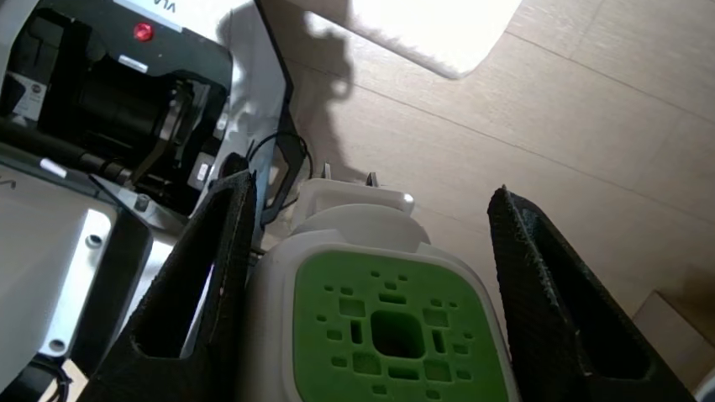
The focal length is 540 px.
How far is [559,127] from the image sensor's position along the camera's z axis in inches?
45.35

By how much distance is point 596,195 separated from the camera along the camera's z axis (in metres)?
1.235

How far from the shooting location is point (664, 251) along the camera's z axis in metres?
1.309

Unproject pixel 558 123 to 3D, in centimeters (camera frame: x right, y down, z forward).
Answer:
(41.1, -16.0, 114.8)

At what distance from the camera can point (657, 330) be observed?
1373 millimetres

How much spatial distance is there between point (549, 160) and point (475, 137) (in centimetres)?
17.1

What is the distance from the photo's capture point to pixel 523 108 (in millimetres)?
1132

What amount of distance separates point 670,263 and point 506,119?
1.889 ft

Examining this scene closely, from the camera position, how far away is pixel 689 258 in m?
1.320

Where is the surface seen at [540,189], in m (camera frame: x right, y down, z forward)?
(0.402, -0.024, 1.225)

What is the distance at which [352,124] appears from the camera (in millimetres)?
1134

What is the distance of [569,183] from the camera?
121.9 cm

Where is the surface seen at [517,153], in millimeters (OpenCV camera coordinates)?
(338, -101, 1185)

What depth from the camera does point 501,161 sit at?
1194 mm
